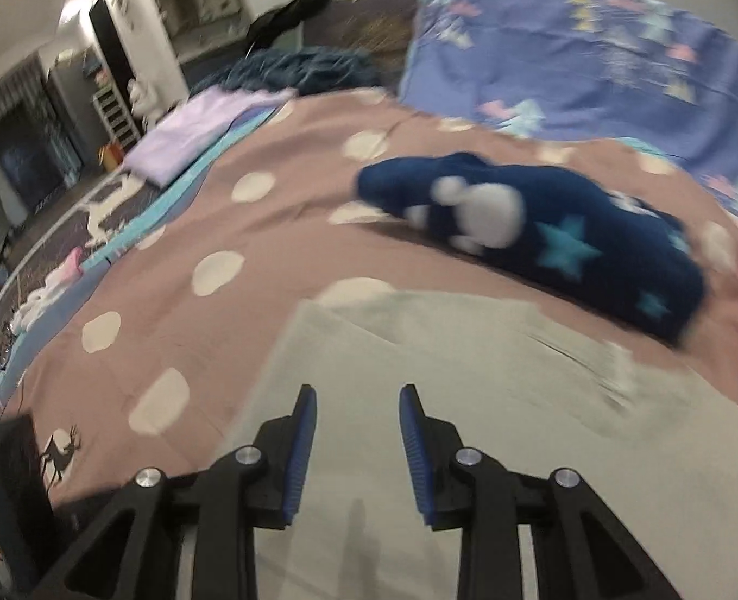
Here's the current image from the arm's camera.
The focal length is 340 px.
Q1. Depth to the point at (x=390, y=409), please. Roughly is fine. Tell me briefly.
A1. Roughly 20 cm.

Q2. Depth to the point at (x=243, y=115), please. Roughly is fine. Tell me briefly.
A2. Roughly 56 cm.

Q3. Depth to the point at (x=121, y=109), please. Roughly is fine. Tell me briefly.
A3. Roughly 271 cm.

Q4. Depth to the point at (x=538, y=67), please. Roughly is fine. Tell me briefly.
A4. Roughly 58 cm.

Q5. Depth to the point at (x=125, y=82), please. Roughly is fine. Tell me briefly.
A5. Roughly 236 cm.

Q6. Depth to the point at (x=102, y=155), please. Roughly is fine. Tell me briefly.
A6. Roughly 266 cm.

